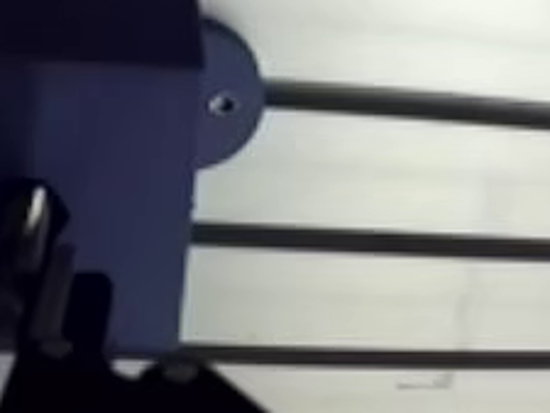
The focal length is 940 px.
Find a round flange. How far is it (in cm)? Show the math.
Position in the image: (233, 84)
Edges: (232, 30), (232, 152)
Apparent size = 152 − 30 = 122 px
Real size ≈ 3.5 cm
Distance = focal length × real size / apparent size = 940 × 3.5 / 122 = 27.0 cm
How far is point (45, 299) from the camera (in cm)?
15.3
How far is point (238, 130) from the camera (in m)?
0.263
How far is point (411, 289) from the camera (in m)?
0.308
